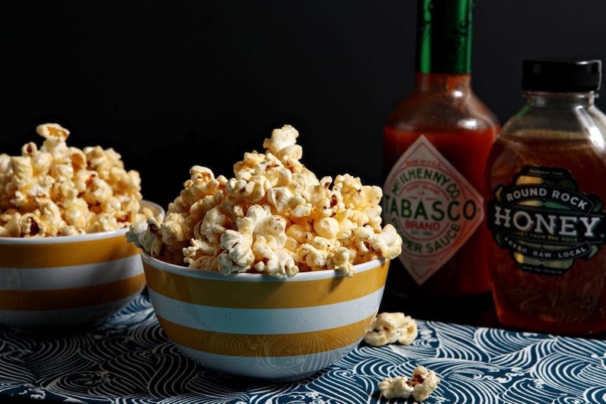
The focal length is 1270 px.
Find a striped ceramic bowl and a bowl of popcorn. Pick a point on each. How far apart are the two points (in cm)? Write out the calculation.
Striped ceramic bowl: at (265, 317), depth ~ 64.6 cm
Bowl of popcorn: at (267, 263), depth ~ 63.5 cm
Difference across the image ~ 2.8 cm
Depth difference = 64.6 - 63.5 = 1.1 cm
Total distance = sqrt(difference across the image**2 + depth difference**2) = sqrt(2.8**2 + 1.1**2) = 3.0 cm
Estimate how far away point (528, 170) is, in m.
0.77
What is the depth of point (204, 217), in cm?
66.5
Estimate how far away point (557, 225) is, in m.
0.76
